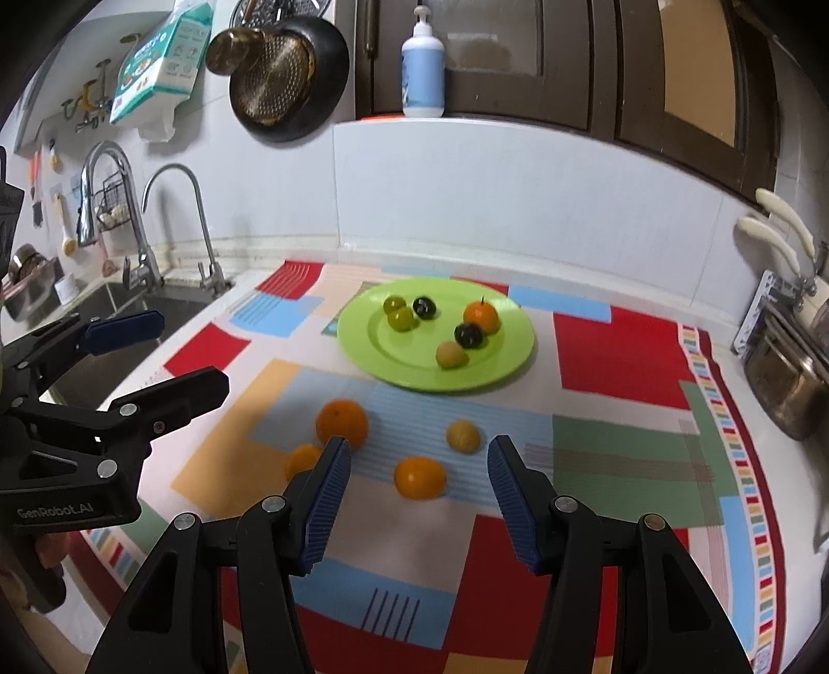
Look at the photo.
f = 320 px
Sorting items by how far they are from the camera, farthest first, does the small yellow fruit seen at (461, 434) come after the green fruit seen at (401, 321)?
yes

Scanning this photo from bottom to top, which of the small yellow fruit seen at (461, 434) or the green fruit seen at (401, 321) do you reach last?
the green fruit

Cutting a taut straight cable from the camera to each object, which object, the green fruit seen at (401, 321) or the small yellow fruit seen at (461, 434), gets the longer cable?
the green fruit

